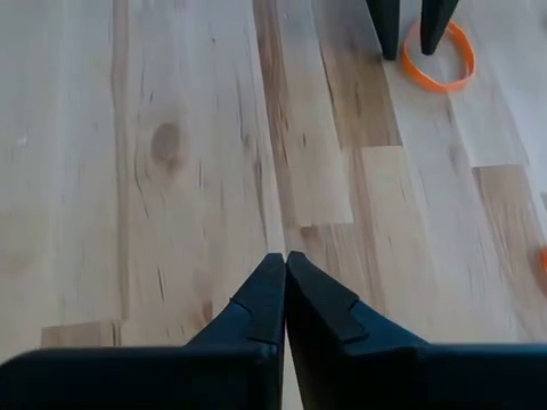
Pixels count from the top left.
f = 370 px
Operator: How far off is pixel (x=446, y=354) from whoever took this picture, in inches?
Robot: Approx. 1.4 in.
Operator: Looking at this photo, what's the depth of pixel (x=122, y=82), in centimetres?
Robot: Approx. 23.2 cm.
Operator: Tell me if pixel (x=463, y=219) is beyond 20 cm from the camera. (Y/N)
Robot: Y.
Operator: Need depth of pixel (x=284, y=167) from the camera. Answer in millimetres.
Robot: Approx. 231 mm.
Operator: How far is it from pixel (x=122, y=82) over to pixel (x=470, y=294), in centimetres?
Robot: Approx. 25.1 cm.
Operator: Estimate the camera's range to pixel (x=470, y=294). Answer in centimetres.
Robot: Approx. 22.4 cm.
